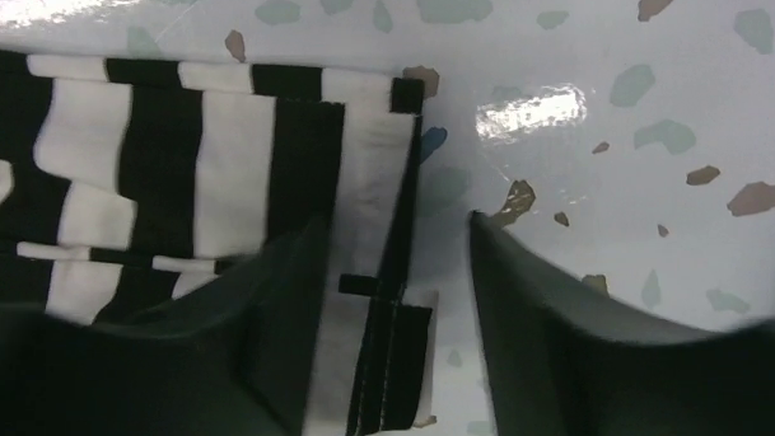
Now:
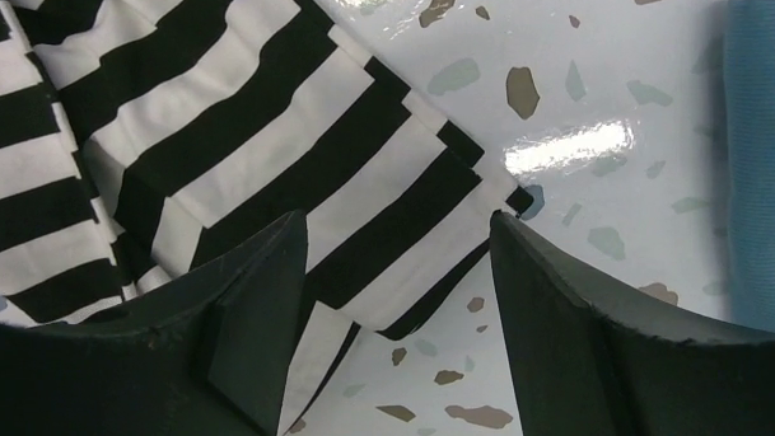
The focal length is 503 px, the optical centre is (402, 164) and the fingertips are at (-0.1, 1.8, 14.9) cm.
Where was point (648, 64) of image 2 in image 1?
[733, 275]
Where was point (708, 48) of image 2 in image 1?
out of view
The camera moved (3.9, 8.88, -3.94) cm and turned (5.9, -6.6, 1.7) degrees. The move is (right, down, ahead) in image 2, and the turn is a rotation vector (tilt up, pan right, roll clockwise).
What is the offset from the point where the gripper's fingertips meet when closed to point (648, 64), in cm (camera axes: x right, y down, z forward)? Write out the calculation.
Same point in image 1: (733, 275)
Lens distortion: small
Corrected for the turn = (733, 275) rotated by (-5.9, 6.6, -1.7) degrees = (840, 332)
Parallax in y = 332 - 64 = 268 px
Pixels from centre = 332 - 164 = 168 px
Depth = (focal length * move down - pixels from centre * move ahead) / parallax = (503 * 8.88 - 168 * (-3.94)) / 268 = (4466.64 - (-661.92)) / 268 = 5128.56 / 268 = 19.1 cm
Right of the camera ≈ 9.5 cm
Down from the camera ≈ -3.8 cm
From the fingertips = (right, down, depth) - fingertips = (9.5, -3.8, 19.1) - (-0.1, 1.8, 14.9) = (9.6, -5.6, 4.2) cm
Would the fingertips close on that exact spot? no
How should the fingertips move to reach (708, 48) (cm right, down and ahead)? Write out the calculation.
Same point in image 1: out of view, so can't triangulate
Depth ≈ 18.7 cm
Right of the camera ≈ 11.5 cm
Down from the camera ≈ -4.4 cm
From the fingertips = (right, down, depth) - fingertips = (11.5, -4.4, 18.7) - (-0.1, 1.8, 14.9) = (11.6, -6.2, 3.8) cm
Would the fingertips close on that exact spot? no
